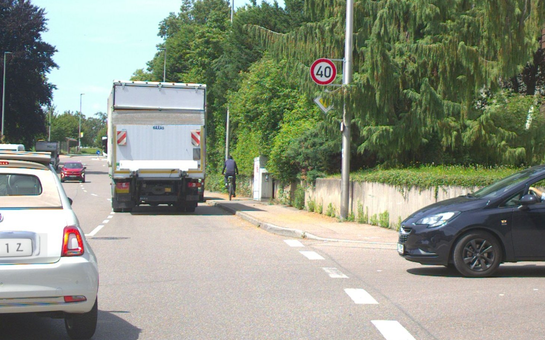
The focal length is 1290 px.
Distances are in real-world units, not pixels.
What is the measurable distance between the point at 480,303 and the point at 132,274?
5.01 metres

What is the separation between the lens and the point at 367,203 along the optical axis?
28.0 m

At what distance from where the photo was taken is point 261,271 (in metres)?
17.5

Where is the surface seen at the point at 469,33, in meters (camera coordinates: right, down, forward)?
(4.51, -3.10, 29.53)

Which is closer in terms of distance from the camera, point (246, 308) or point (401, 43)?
point (246, 308)

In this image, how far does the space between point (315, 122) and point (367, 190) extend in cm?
1088

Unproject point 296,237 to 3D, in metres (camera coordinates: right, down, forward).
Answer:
(0.46, 1.28, 24.79)

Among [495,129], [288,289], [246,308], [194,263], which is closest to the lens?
[246,308]

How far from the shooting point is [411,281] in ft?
53.1

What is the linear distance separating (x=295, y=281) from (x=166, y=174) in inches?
766

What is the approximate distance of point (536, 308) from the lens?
43.4 ft

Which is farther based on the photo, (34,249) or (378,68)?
(378,68)

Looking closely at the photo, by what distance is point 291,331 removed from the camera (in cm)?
1128

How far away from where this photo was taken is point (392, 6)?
103ft

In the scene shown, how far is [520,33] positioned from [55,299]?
21.3 meters

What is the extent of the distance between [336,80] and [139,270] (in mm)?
11936

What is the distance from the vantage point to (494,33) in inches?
1156

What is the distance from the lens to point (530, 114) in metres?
36.8

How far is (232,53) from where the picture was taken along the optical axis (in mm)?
62094

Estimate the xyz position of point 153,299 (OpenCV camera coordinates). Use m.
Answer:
(-1.25, 1.36, 13.61)

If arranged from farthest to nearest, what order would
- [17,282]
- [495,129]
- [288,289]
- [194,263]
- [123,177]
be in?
1. [123,177]
2. [495,129]
3. [194,263]
4. [288,289]
5. [17,282]

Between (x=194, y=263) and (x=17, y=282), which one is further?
(x=194, y=263)

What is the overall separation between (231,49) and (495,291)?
1896 inches
